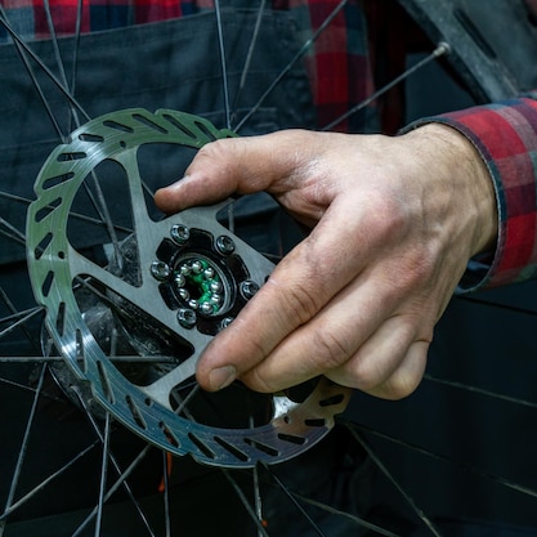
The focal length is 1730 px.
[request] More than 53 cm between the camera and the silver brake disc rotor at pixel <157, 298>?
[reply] yes
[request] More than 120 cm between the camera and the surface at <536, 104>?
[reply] no
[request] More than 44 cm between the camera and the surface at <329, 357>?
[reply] yes
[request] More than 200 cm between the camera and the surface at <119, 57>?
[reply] no
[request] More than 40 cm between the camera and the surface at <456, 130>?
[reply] yes
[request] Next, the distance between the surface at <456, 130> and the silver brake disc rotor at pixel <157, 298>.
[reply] Close to 190 mm.
